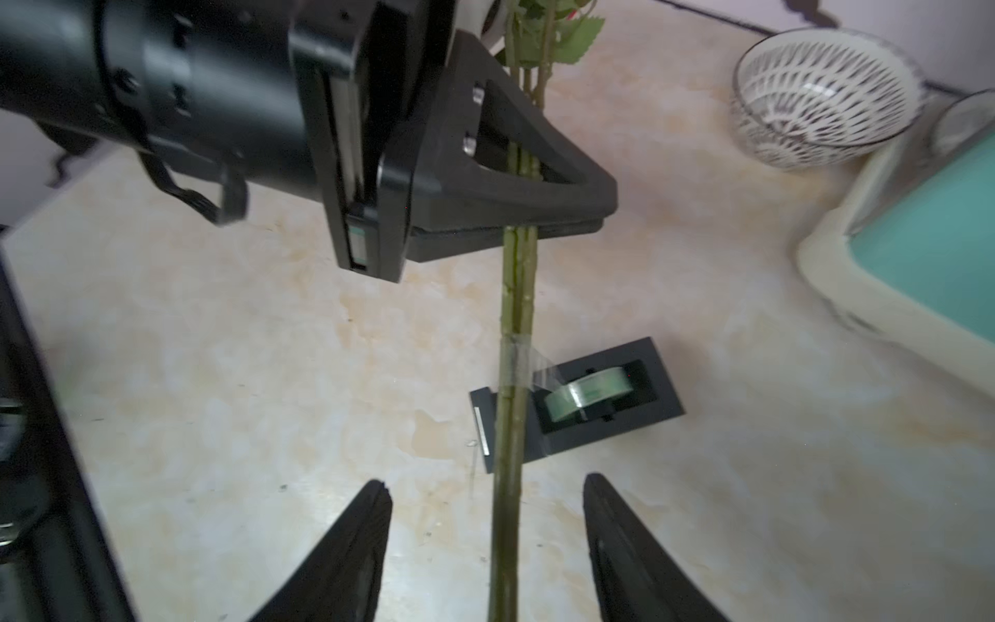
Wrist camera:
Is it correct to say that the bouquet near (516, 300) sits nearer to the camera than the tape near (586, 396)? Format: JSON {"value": "yes"}
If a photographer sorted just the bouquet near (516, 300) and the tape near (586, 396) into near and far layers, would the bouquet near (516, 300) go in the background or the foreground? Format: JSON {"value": "the foreground"}
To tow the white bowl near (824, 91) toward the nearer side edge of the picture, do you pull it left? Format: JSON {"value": "no"}
